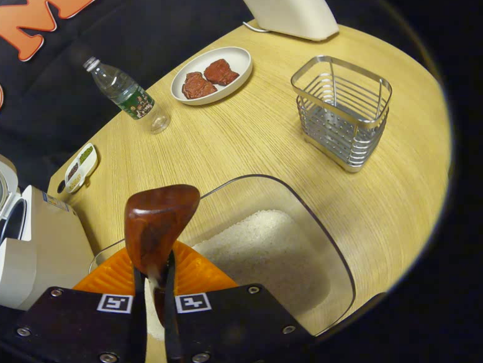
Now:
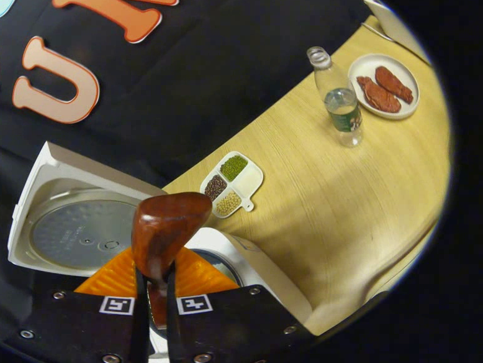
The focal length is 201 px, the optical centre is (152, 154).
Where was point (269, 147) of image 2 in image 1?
[111, 138]
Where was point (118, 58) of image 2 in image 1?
[16, 70]
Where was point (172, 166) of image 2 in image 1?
[62, 160]
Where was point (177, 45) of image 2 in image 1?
[53, 60]
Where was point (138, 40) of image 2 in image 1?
[26, 58]
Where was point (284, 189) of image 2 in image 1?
[107, 169]
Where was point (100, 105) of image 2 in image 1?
[4, 107]
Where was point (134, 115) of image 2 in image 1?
[26, 115]
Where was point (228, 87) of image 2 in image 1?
[94, 92]
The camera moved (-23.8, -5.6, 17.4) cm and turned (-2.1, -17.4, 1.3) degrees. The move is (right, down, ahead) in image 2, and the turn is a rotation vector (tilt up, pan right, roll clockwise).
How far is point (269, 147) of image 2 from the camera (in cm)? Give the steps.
Same point in image 1: (111, 138)
Lens distortion: too large to triangulate
Depth ≈ 44.7 cm
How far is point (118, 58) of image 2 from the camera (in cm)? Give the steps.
Same point in image 1: (16, 70)
Lens distortion: too large to triangulate
Depth ≈ 49.5 cm
